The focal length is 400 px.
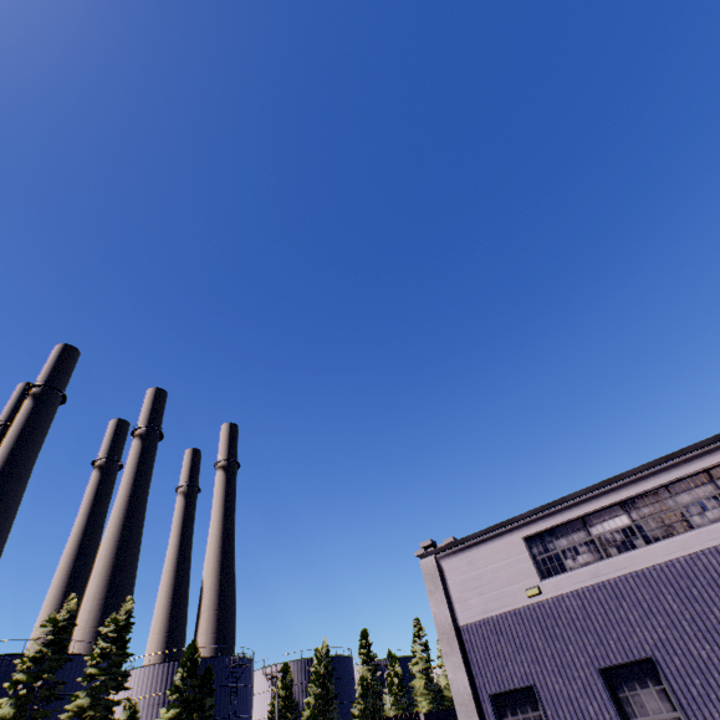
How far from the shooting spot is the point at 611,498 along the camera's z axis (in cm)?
1314

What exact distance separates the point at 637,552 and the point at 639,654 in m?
2.70

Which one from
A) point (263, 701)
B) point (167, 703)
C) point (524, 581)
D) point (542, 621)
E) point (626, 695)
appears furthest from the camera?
point (263, 701)

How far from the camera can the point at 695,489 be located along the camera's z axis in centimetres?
1206

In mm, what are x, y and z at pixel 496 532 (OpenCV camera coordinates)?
(5174, 6617, 14745)

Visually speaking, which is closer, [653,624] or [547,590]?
[653,624]

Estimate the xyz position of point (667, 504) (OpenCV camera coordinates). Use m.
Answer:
(9.65, 4.60, 12.29)

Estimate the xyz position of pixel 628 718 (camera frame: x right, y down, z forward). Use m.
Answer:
(7.33, 9.82, 10.42)

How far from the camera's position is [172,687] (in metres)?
45.3

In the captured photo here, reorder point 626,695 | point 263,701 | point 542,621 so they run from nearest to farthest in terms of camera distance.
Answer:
point 626,695
point 542,621
point 263,701

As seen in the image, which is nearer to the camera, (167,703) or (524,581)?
(524,581)

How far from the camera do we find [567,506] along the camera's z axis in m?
13.8

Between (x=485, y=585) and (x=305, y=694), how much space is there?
6246 centimetres

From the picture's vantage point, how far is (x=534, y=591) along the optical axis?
12934 mm

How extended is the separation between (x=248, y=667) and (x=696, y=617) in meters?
59.7

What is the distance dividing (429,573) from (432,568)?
21cm

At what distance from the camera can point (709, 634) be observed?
10247 millimetres

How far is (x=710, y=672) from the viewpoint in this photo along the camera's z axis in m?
9.90

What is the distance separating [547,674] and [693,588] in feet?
16.1

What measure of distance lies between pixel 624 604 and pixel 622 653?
4.17 feet

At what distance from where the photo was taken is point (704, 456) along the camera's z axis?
12.2 m

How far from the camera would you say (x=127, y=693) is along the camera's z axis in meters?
45.2

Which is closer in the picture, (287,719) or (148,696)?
(148,696)
